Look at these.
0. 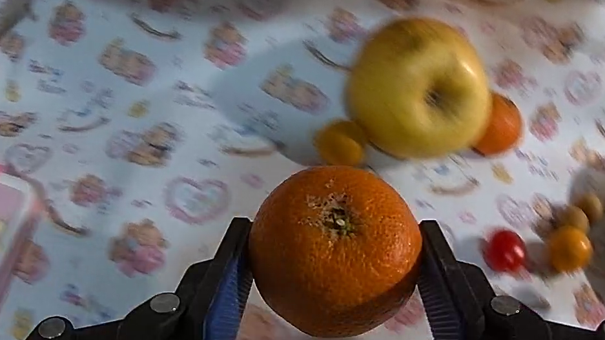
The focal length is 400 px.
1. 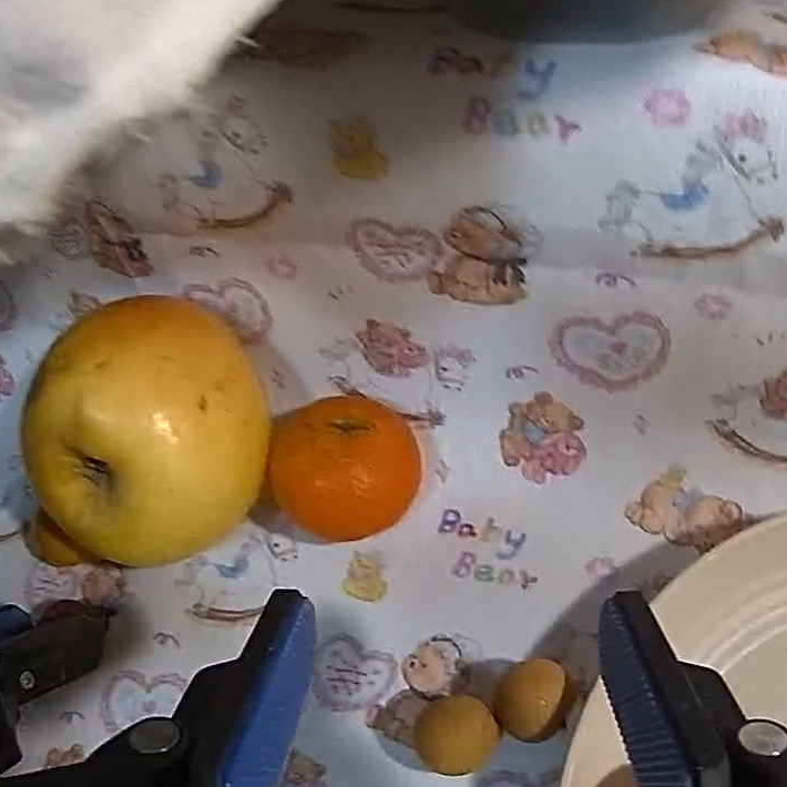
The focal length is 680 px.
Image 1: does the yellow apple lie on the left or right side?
Left.
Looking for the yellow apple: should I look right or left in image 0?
Right.
